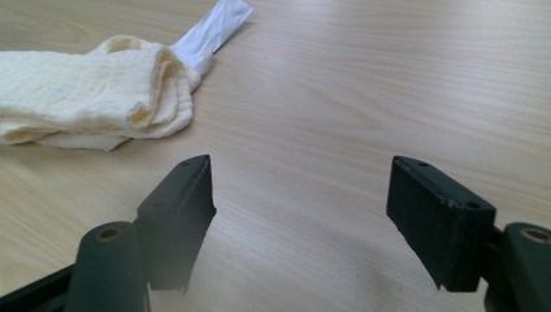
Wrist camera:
At what distance from the camera does the cloth at (x=91, y=98) appear in cm?
Answer: 18.5
Give the depth of pixel (x=168, y=64) relative to the camera. Give it in cm.
Answer: 20.1
From where this photo was taken, how far away is pixel (x=181, y=198) in cm?
Answer: 7.2
In terms of depth, which comes first from the camera: pixel (x=404, y=274) or pixel (x=441, y=160)?
Answer: pixel (x=404, y=274)
